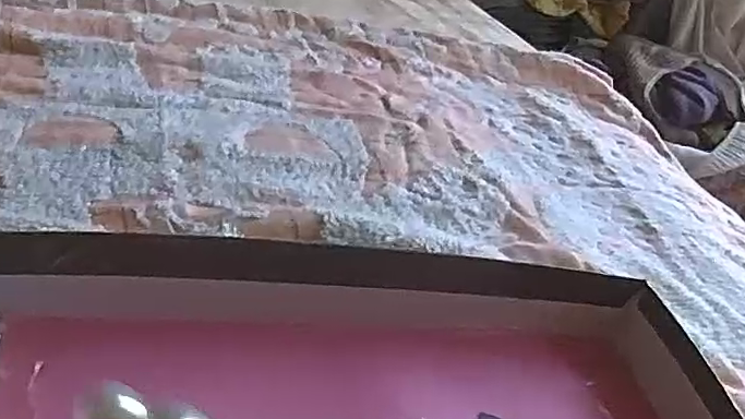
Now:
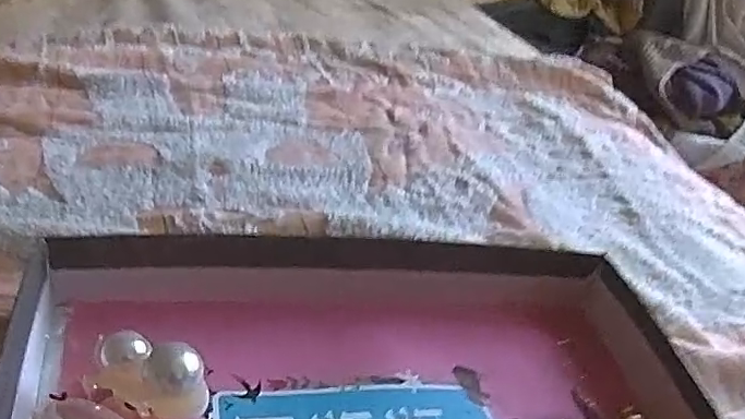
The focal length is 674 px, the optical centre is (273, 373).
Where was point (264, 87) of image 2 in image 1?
[244, 63]
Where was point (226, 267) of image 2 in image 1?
[200, 279]
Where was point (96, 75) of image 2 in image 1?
[53, 41]
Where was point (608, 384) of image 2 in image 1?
out of view
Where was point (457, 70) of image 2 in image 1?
[455, 59]
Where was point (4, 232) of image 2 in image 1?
out of view
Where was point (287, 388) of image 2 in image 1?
out of view
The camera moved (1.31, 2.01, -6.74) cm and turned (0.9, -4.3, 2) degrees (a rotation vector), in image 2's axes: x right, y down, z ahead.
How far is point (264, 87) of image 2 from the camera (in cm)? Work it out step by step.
Match in image 1: (244, 63)
Lens distortion: too large to triangulate
Estimated depth ≈ 53.0 cm
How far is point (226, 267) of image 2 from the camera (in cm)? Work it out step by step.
Match in image 1: (200, 279)
Lens distortion: small
With the camera's turn undone = (200, 279) rotated by (-0.9, 4.3, -2) degrees = (248, 292)
Disparity in y = 292 - 267 = 25 px
Pixels from centre = 292 - 373 = -81 px
Depth = (focal length × move down - pixels from centre × move ahead) / disparity = (674 × 2.01 - (-81) × (-6.74)) / 25 = (1354.74 - 545.94) / 25 = 808.8 / 25 = 32.4 cm
